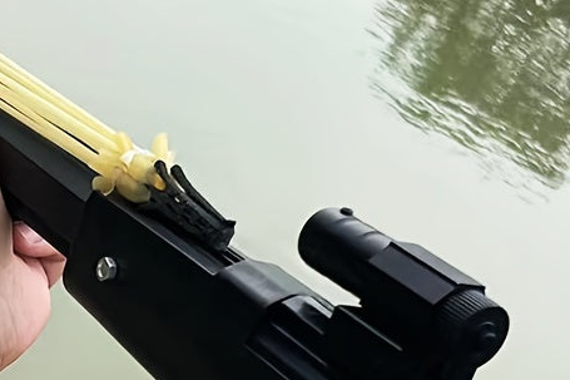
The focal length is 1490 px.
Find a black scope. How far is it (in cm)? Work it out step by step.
Pixel: (407, 294)
Edges: (306, 221), (492, 356)
Size in pixels = √((492 − 306)² + (356 − 221)²) = 230 px
Physical size ≈ 5.6 cm
Depth = focal length × physical size / size in pixels = 1490 × 5.6 / 230 = 36.3 cm
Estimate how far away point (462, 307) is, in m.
0.354
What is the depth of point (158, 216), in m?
0.438
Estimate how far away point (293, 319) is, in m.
0.395
